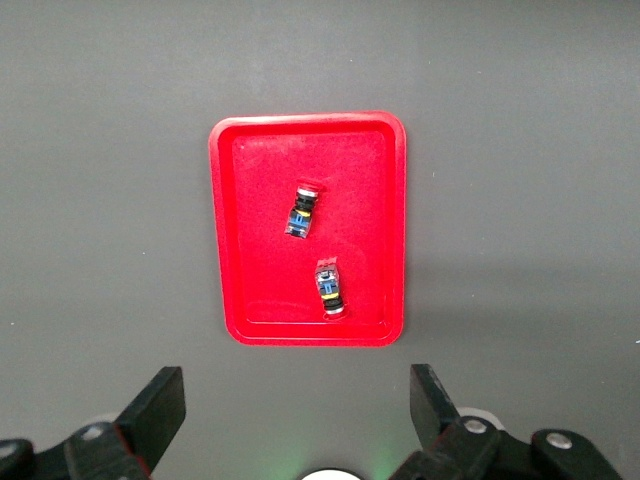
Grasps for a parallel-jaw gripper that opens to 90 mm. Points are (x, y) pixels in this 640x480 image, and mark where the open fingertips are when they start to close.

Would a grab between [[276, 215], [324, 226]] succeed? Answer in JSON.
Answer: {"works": true}

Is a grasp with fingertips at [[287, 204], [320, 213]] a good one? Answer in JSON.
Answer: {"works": true}

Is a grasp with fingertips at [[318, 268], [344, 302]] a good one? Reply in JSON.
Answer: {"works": false, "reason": "finger_hits_object"}

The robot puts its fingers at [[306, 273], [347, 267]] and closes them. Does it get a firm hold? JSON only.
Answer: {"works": true}

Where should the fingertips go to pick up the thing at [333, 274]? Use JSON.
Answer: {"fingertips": [[317, 296], [347, 288]]}

